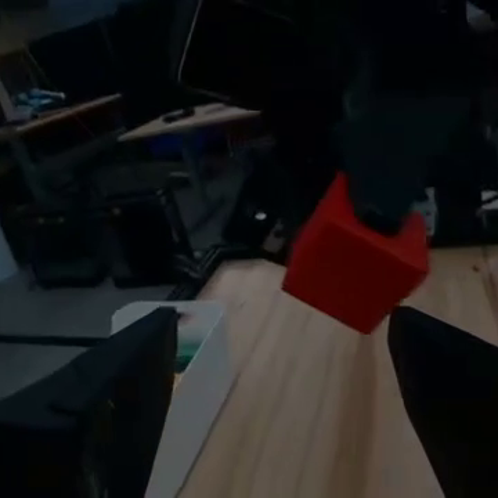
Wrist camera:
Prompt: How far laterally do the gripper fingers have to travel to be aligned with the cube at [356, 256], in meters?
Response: 0.017 to the right

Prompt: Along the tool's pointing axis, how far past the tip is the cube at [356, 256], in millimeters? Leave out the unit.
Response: 12

